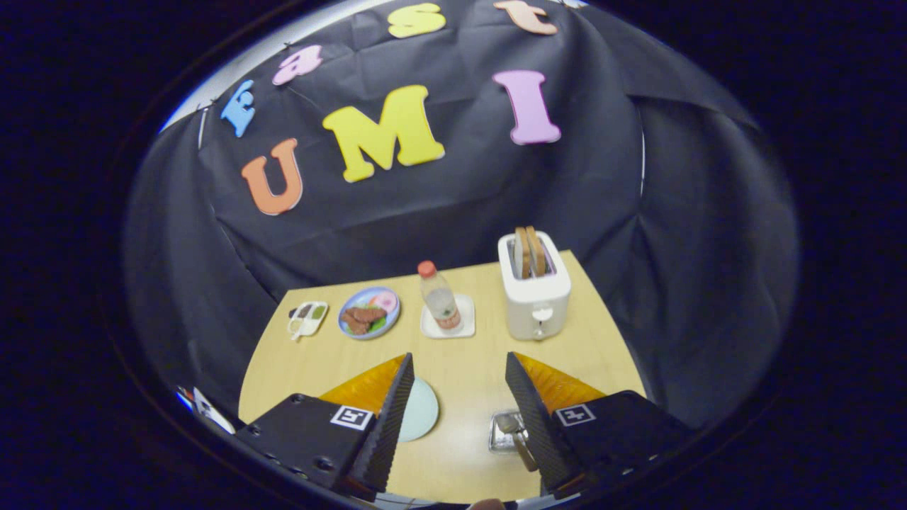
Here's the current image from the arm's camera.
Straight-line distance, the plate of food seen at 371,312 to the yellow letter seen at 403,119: 646 millimetres.
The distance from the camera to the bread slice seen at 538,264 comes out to 422 millimetres.
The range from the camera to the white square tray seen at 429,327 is 539 millimetres.
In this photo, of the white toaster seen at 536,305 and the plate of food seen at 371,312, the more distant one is the plate of food.
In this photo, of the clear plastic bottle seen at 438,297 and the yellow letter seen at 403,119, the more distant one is the yellow letter.
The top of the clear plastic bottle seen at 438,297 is 229 millimetres above the table.
